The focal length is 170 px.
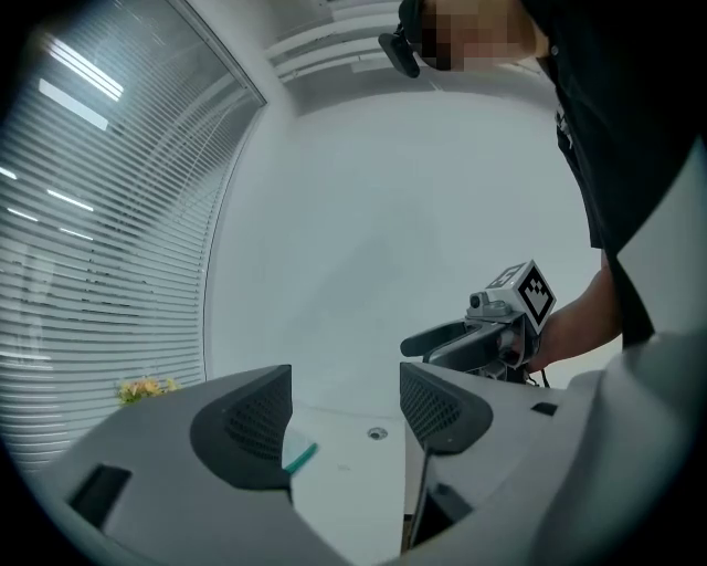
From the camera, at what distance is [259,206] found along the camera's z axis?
711 mm

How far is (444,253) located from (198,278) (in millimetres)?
875

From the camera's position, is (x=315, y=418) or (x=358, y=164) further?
(x=358, y=164)

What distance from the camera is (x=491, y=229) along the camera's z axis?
53.1 centimetres

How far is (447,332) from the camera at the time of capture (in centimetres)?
21.2

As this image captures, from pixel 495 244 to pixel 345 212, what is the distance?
0.63 m

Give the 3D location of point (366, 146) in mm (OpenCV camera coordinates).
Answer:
(72, -702, 716)

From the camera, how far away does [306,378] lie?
651 millimetres

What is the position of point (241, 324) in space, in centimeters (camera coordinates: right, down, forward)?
(-45.0, 17.0, 59.5)

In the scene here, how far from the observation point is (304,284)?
702mm

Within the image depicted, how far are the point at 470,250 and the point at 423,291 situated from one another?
24.3 cm

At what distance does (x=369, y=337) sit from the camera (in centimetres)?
60.7

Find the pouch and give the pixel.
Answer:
(302, 454)

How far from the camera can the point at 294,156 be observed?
2.673 ft

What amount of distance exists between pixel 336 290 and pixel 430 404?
61.1 cm

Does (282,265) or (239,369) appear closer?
(239,369)

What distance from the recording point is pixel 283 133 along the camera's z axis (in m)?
0.86

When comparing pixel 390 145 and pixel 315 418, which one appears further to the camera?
pixel 390 145
